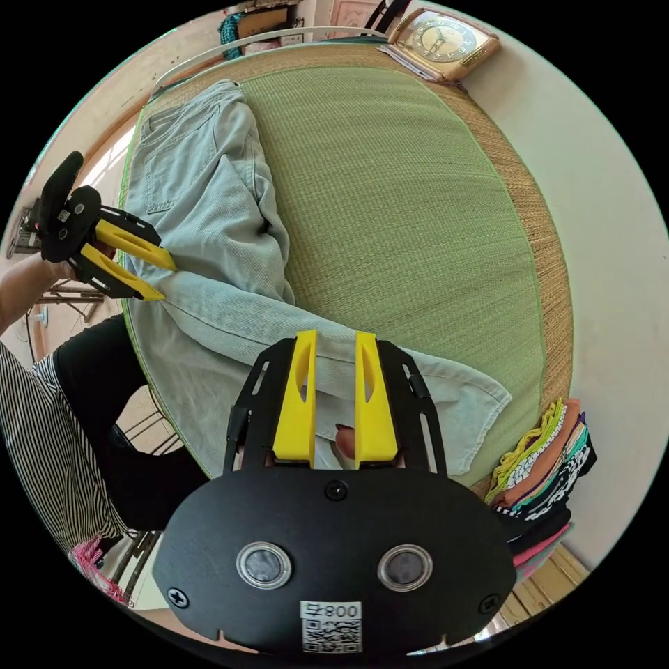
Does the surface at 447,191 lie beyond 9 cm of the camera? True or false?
True.
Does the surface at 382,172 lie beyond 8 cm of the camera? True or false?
True.
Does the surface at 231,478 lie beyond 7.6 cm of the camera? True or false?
False.
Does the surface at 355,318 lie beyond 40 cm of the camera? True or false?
False.
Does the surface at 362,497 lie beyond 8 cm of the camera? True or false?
False.
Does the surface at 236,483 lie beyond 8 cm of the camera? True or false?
False.
